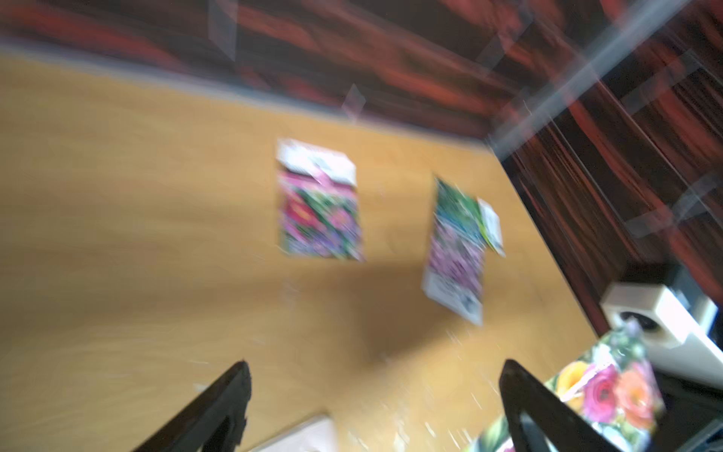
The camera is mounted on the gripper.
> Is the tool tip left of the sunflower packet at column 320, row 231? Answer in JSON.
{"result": false}
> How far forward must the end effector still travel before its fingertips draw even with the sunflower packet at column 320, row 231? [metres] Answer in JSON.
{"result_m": 0.25}
